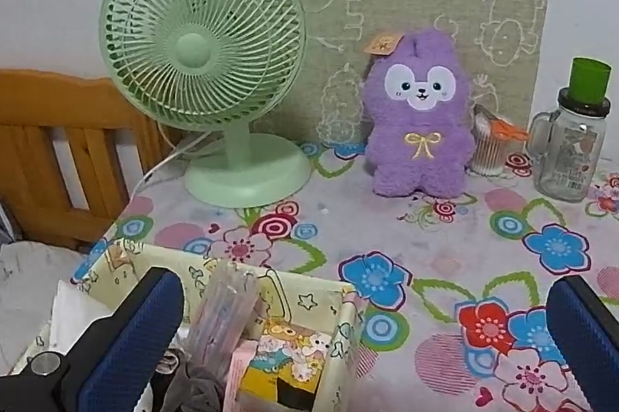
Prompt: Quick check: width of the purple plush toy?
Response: about 12.3 cm

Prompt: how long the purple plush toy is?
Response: about 20.5 cm

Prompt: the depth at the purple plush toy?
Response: about 49.9 cm

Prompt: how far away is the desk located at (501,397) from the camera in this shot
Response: about 27.6 cm

